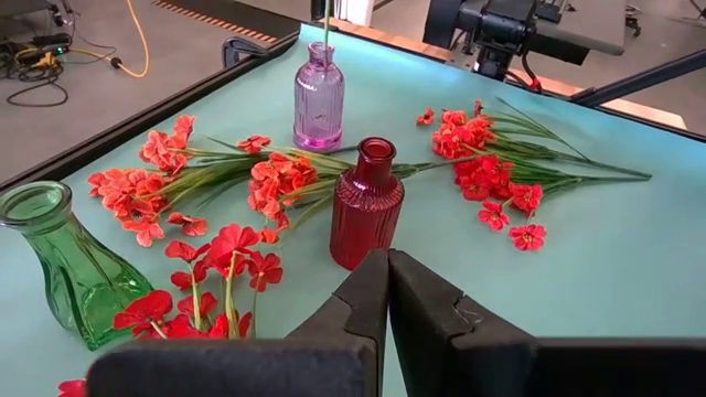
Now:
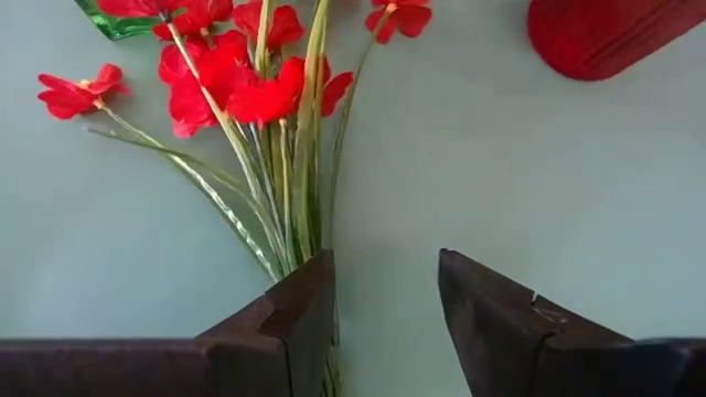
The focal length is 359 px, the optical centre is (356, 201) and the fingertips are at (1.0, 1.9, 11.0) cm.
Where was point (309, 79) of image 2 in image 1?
[231, 322]
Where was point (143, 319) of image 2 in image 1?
out of view
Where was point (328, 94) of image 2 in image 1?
[241, 327]
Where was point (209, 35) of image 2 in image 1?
[162, 323]
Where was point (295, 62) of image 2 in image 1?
[221, 317]
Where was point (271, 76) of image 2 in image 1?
[206, 329]
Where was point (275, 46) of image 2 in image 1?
[203, 315]
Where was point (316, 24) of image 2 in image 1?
[227, 297]
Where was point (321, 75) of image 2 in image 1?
[235, 318]
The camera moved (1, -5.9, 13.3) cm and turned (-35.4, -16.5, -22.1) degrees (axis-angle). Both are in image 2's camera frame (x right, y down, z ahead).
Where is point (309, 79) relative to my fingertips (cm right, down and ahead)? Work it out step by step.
Match in image 1: (231, 322)
Lens distortion: small
Without the rotation = (231, 322) rotated by (35.4, 16.5, 22.1) degrees = (347, 62)
Parallax in x = 347 - 309 = 38 px
Pixels from centre = 347 - 356 = -9 px
Depth = (focal length * move right - pixels from centre * move ahead) / parallax = (359 * 1 - (-9) * 13.3) / 38 = (359 - (-119.7)) / 38 = 478.7 / 38 = 12.6 cm
Right of the camera = (x - centre x) * depth / focal length = (309 - 356) * 12.6 / 359 = -1.6 cm
Down from the camera = (y - centre y) * depth / focal length = (79 - 201) * 12.6 / 359 = -4.3 cm
Offset = (right, down, depth) - fingertips = (-1.6, -4.3, 12.6) - (1.0, 1.9, 11.0) = (-2.6, -6.2, 1.6) cm
If I closed now, would that point be between the fingertips? no
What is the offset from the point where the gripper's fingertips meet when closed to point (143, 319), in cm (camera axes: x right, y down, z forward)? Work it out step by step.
Match in image 1: out of view, so can't triangulate
Depth by eye ≈ 14.9 cm
Right of the camera = (x - centre x) * depth / focal length = (143 - 356) * 14.9 / 359 = -8.8 cm
Down from the camera = (y - centre y) * depth / focal length = (319 - 201) * 14.9 / 359 = 4.9 cm
Offset = (right, down, depth) - fingertips = (-8.8, 4.9, 14.9) - (1.0, 1.9, 11.0) = (-9.8, 3.0, 3.9) cm
If I closed now, would that point be between the fingertips? no
